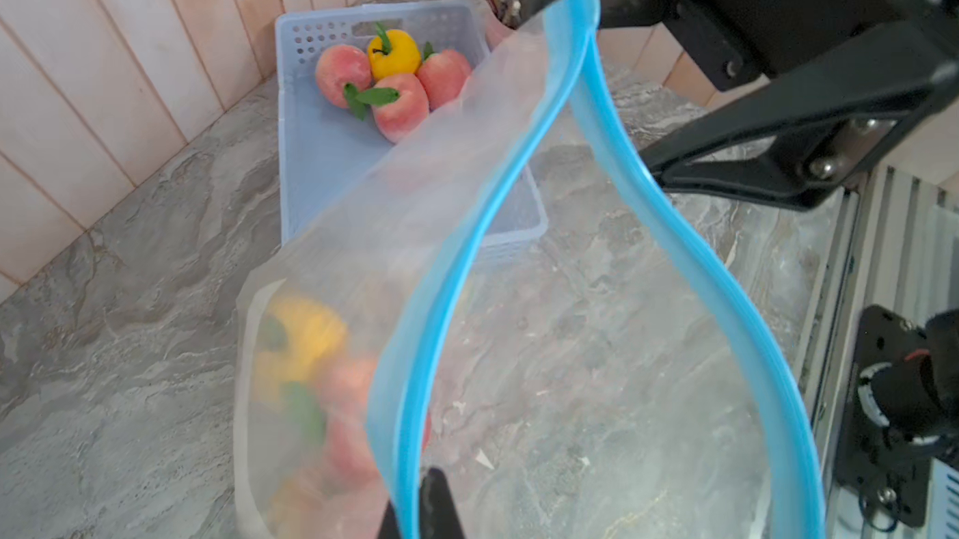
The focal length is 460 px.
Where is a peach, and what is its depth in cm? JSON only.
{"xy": [342, 63], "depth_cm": 54.5}
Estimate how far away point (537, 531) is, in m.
0.39
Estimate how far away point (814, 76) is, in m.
0.13
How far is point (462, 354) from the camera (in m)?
0.46
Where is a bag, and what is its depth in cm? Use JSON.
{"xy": [551, 367], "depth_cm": 45.7}
